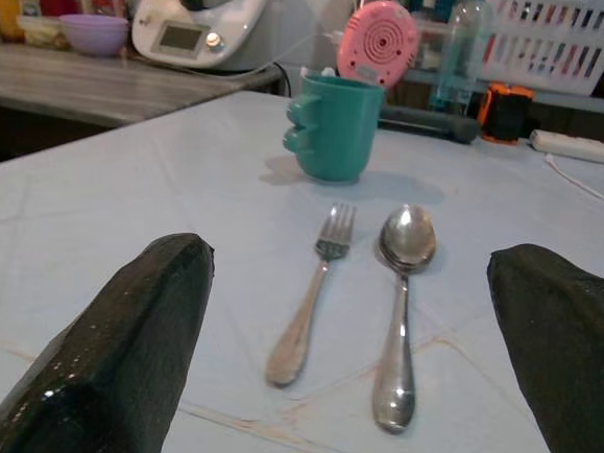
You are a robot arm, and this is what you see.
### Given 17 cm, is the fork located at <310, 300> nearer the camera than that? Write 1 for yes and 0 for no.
0

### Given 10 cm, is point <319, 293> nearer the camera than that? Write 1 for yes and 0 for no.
0

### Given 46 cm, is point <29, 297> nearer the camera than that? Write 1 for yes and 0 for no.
1

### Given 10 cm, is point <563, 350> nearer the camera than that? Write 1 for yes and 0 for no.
1

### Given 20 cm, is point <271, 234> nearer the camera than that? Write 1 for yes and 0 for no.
0

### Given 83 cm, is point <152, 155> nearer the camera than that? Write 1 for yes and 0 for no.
1

